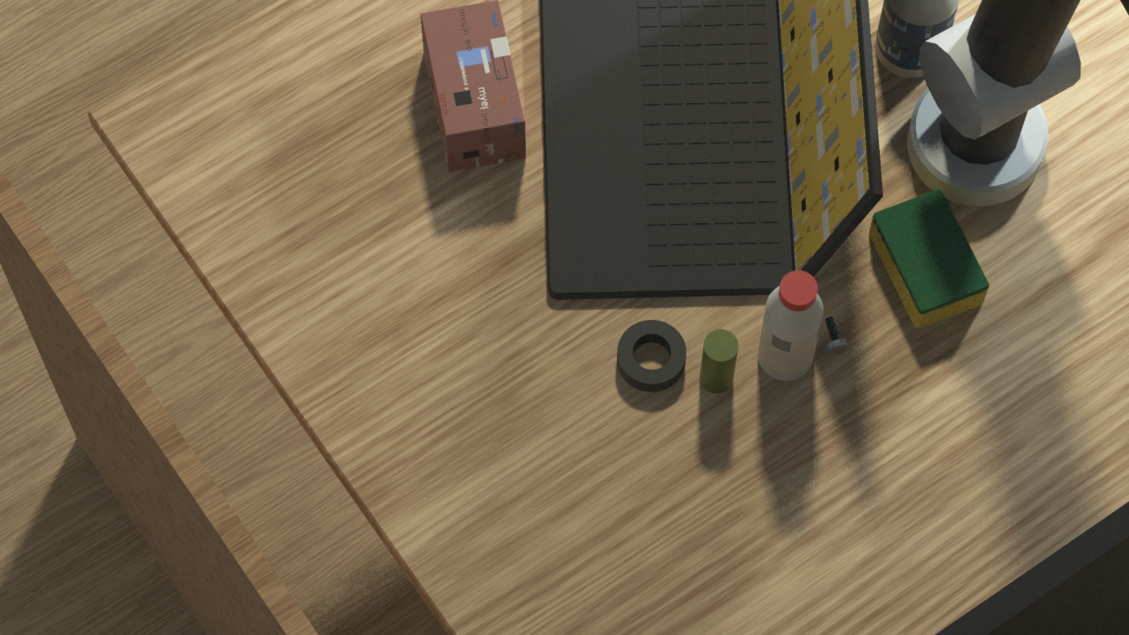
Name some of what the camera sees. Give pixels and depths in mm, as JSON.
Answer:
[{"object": "laptop", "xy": [703, 143], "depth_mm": 2494}, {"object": "bottle", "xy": [790, 327], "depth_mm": 2326}]

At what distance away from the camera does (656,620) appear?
2.342 m

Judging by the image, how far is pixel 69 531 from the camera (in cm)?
305.6

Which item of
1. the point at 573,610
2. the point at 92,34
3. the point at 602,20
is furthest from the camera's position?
the point at 92,34

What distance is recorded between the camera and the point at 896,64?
251.9cm

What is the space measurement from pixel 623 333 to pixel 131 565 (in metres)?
0.837

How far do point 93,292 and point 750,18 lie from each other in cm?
94.6

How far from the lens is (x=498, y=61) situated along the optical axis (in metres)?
2.458

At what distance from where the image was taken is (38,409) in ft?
10.200

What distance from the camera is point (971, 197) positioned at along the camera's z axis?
246.6cm

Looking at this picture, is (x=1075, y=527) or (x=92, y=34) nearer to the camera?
(x=1075, y=527)

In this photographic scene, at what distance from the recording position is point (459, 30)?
2.469m

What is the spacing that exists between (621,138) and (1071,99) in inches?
15.51

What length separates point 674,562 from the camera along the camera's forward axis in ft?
7.748

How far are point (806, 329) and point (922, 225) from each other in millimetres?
174

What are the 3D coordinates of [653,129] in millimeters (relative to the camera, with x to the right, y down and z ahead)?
(77, -162, 2498)

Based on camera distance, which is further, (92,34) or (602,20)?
(92,34)

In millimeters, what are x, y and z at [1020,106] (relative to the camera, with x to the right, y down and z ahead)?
(367, -170, 2343)
